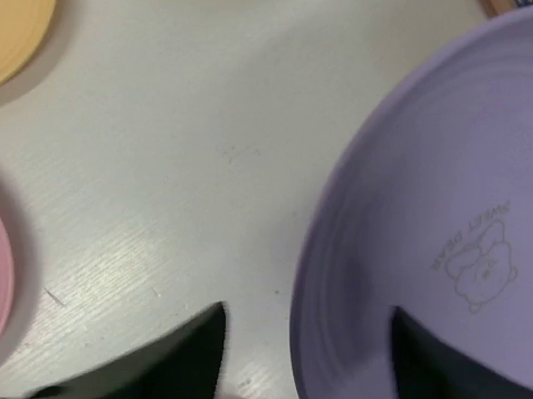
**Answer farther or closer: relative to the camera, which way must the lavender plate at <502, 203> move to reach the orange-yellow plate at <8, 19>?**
Farther.

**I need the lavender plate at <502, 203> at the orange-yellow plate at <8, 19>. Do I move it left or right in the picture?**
Left.

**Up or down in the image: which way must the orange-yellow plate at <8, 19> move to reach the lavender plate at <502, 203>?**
Down.

